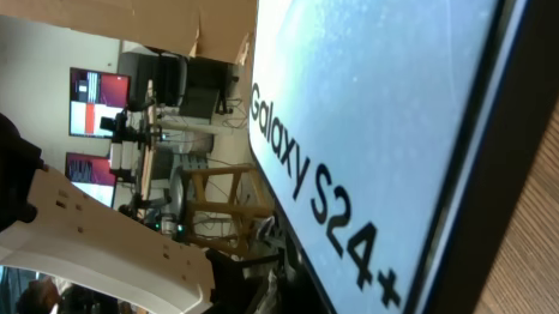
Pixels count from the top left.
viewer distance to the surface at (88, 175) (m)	2.996
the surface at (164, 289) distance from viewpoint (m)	0.370
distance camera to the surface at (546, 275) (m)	0.234
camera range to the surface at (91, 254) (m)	0.320
